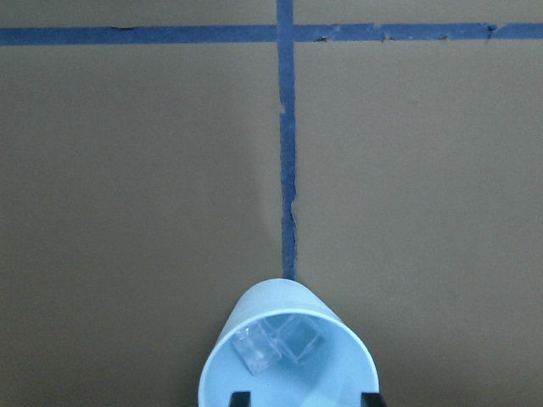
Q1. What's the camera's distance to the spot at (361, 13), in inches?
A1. 9.2 in

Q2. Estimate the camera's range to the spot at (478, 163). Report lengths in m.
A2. 0.246 m

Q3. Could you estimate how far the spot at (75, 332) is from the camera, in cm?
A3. 24.1 cm

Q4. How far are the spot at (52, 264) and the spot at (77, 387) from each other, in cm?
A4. 7.9 cm

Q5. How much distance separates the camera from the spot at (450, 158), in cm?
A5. 24.4 cm

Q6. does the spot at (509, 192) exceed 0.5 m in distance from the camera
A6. nope

